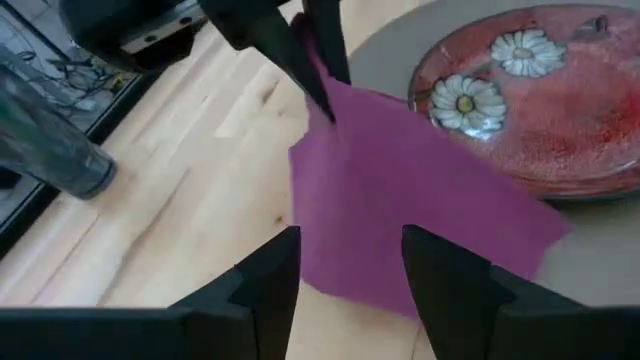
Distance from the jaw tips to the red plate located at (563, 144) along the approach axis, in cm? approx. 14.1 cm
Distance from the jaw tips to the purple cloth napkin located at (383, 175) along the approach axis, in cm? approx. 5.8 cm
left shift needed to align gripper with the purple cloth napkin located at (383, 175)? no
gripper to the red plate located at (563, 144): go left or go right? right
